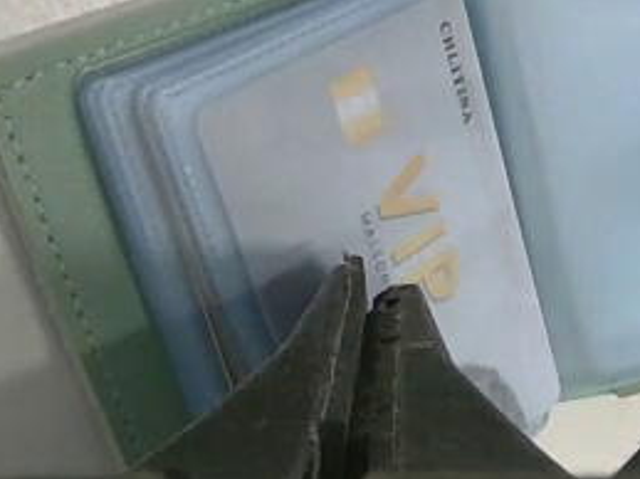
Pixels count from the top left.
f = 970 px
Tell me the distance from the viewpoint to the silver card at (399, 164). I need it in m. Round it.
0.16
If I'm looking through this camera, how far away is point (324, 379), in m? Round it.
0.10
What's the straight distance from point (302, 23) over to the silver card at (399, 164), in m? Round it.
0.03
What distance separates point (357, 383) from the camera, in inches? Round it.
4
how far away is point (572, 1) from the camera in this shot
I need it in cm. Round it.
16
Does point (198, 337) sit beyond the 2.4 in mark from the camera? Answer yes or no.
Yes.
